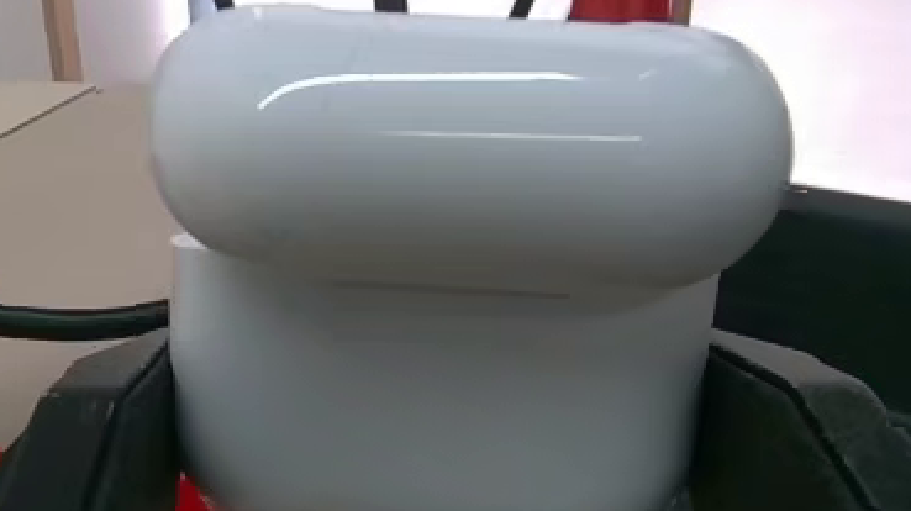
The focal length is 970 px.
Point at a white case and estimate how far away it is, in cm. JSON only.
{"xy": [465, 272], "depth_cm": 7.7}
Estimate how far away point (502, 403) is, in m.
0.087
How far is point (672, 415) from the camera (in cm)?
8.7
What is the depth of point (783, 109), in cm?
7.3
